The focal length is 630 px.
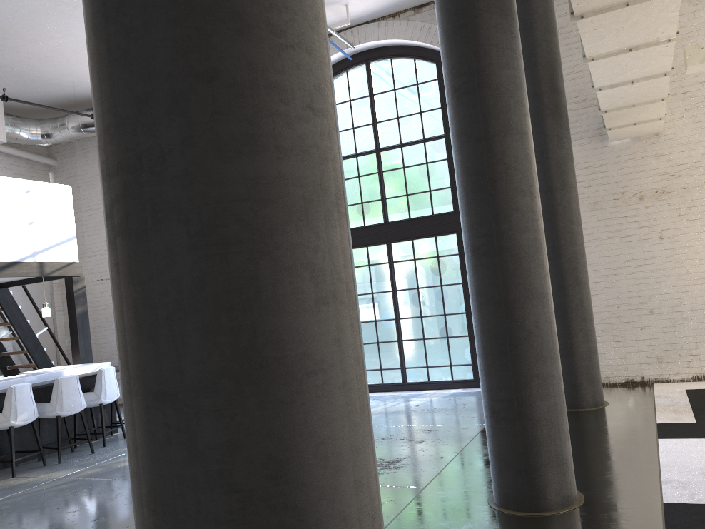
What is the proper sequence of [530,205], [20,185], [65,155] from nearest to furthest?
[530,205] < [20,185] < [65,155]

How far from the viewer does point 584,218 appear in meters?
8.03

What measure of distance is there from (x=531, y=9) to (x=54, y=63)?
6870 mm

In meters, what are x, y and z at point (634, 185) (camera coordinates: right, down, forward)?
(3.46, -0.96, 7.79)

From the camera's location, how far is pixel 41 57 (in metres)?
9.21

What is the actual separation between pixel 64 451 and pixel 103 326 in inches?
164

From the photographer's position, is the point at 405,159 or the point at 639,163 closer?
the point at 639,163

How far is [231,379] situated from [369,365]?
8.58 m

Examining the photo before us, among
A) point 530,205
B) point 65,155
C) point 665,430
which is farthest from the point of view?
point 65,155

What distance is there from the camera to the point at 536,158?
6.91m

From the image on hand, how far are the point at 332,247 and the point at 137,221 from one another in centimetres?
38

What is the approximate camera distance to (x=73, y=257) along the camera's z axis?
8916mm

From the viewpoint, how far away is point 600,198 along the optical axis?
7955mm

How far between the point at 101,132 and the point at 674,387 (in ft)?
24.8

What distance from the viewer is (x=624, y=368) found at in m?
7.83

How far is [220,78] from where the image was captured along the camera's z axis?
1177mm

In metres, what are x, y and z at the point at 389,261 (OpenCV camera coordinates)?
(0.55, -0.04, 9.45)

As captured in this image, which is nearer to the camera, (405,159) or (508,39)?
(508,39)

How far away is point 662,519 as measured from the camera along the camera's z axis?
11.8ft

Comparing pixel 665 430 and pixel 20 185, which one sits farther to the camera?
pixel 20 185

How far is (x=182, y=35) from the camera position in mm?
1175

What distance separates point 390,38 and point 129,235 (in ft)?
28.2

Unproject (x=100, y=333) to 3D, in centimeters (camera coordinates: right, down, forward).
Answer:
(-460, 125, 1149)
